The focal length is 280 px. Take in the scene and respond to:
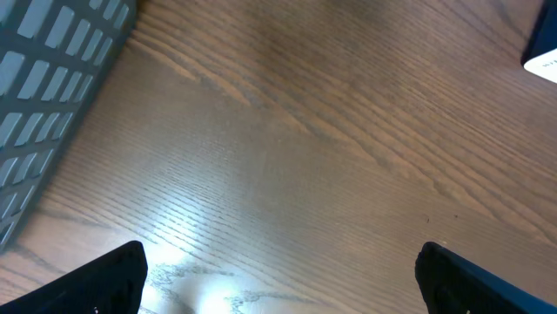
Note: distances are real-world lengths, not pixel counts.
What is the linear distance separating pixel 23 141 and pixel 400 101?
13.99 inches

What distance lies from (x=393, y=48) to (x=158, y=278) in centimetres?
37.5

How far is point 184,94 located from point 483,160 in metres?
0.368

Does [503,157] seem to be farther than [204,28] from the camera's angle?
Yes

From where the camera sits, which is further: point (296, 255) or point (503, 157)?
point (503, 157)

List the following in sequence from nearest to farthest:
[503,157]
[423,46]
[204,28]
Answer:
[204,28] < [423,46] < [503,157]

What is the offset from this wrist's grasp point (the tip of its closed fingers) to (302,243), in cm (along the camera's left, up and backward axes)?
(-2.6, -6.8, -23.8)

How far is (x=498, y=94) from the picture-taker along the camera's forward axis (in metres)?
0.347

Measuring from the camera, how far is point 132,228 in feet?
1.011

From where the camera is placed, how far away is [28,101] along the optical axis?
181mm

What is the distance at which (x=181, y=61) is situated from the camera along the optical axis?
29.9 centimetres

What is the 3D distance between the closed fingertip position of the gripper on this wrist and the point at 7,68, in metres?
0.177

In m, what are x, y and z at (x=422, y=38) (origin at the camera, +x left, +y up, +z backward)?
(-0.166, 0.139, -0.328)

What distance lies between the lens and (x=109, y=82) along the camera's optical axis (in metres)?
0.293

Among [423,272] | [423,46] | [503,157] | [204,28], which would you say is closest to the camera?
[423,272]

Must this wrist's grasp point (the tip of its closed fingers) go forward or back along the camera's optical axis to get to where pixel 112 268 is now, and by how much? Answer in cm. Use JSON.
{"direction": "back", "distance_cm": 1.8}

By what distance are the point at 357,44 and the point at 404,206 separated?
0.654 ft

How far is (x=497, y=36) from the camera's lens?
339 millimetres

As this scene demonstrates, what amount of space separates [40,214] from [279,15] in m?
0.332

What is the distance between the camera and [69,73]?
212 mm

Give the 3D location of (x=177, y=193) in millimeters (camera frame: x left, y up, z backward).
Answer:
(114, -39, -311)

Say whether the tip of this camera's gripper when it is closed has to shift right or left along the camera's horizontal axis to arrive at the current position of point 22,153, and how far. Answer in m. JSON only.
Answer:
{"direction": "left", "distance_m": 0.189}

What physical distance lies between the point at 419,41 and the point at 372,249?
0.254 meters

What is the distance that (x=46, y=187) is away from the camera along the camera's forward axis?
0.967ft

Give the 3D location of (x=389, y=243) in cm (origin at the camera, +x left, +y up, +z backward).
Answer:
(-13.4, -10.6, -34.7)

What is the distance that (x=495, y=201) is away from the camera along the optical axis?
360mm

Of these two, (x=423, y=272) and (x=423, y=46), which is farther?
(x=423, y=46)
